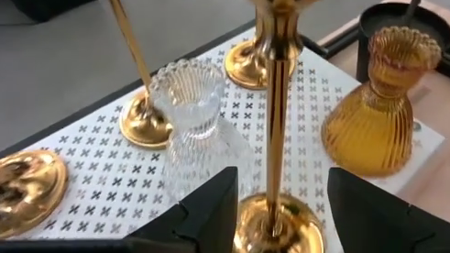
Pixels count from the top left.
(1) Which gripper side, right or left, should face away from the brass candlestick seen at (146, 127) for a sideways push, as the camera sees it?
Solution: Right.
(2) If the robot turns its camera a little to the right, does the brass candlestick seen at (146, 127) move toward the middle of the view?
Solution: No.
